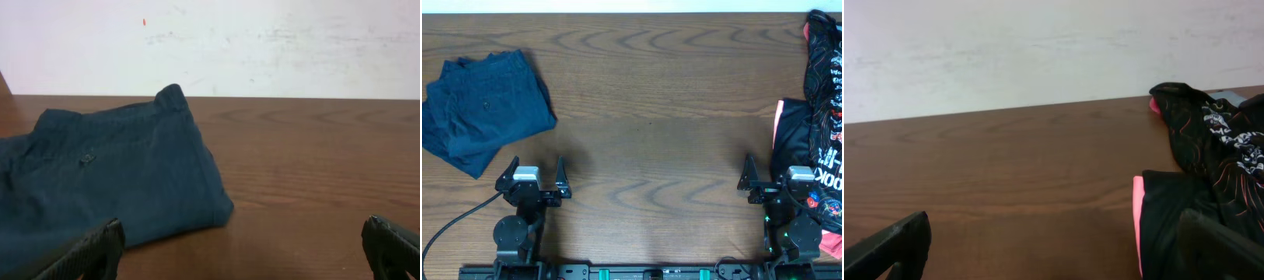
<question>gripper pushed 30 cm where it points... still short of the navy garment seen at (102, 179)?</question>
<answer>No.</answer>
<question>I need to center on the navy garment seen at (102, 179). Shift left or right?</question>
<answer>left</answer>
